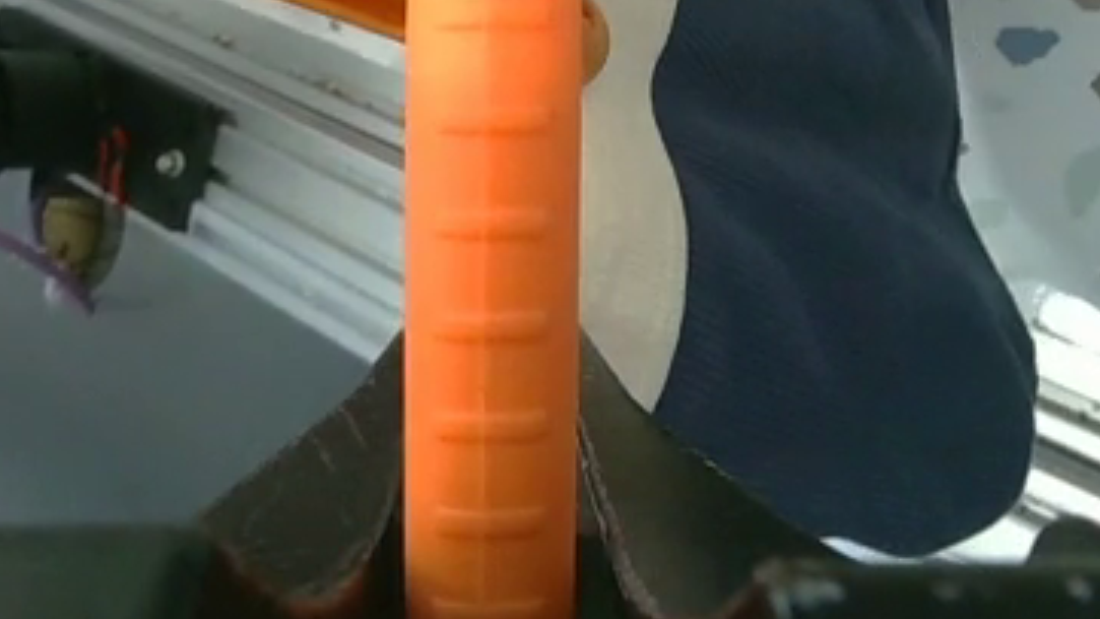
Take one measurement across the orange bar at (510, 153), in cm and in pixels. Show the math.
Real size ≈ 1.1 cm
Edge pixels: (405, 152), (576, 154)
Size in pixels = √((576 − 405)² + (154 − 152)²) = 171 px
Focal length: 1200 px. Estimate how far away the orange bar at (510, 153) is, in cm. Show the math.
Depth = focal length × real size ÷ size in pixels = 1200 × 1.1 ÷ 171 = 7.7 cm
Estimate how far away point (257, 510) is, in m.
0.081
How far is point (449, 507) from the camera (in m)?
0.074
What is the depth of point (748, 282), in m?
0.196
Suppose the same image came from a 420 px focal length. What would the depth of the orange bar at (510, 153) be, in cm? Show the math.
Depth = focal length × real size ÷ size in pixels = 420 × 1.1 ÷ 171 = 2.7 cm
